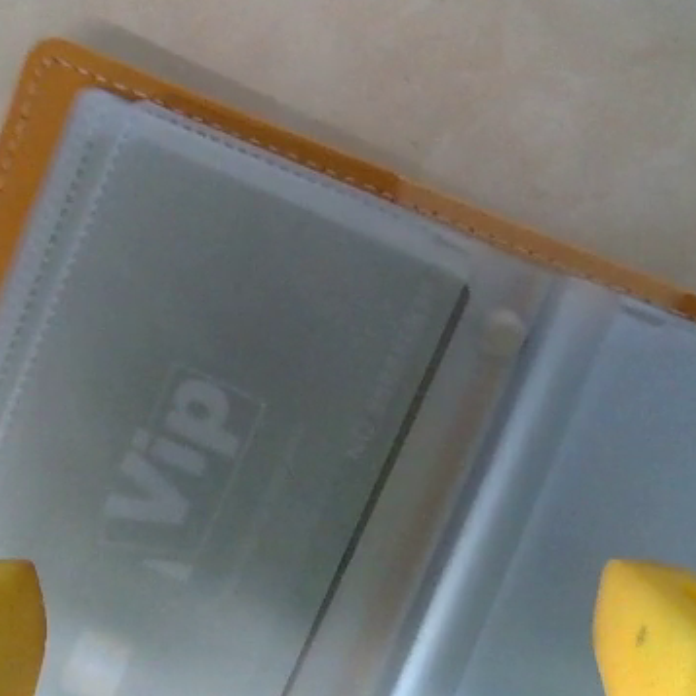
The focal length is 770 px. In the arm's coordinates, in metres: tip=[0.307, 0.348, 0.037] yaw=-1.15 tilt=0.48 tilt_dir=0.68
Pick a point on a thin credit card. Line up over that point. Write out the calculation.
Thin credit card: at (195, 433)
Spot straight below the gripper: (335, 558)
Gap right in the image ≈ -0.020 m
Gap up in the image ≈ 0.018 m
Image right, in the arm's axes = (cos(yaw), sin(yaw)) = (cos(-1.15), sin(-1.15)) = (0.408, -0.913)
Image up, in the arm's axes = (-sin(yaw), cos(yaw)) = (0.913, 0.408)
Move = gap right · image right + gap up · image up = -0.020 · (0.408, -0.913) + 0.018 · (0.913, 0.408) = (0.008, 0.026) m
New position = tip + move = (0.307, 0.348) + (0.008, 0.026) = (0.315, 0.374) m
Distance to move = √(0.008² + 0.026²) = 0.027 m
Lined up already (within 0.02 m)? 0.027 ≥ 0.02, so no
